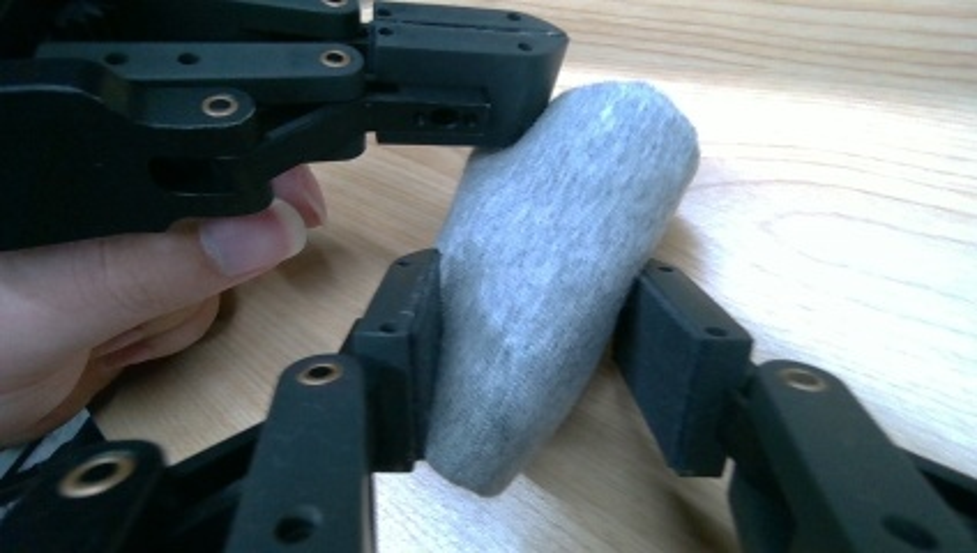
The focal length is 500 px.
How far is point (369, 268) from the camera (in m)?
0.151
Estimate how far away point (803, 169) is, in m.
0.112
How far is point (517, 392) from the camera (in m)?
0.080
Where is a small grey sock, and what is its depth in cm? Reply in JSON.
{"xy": [567, 197], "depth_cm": 8.2}
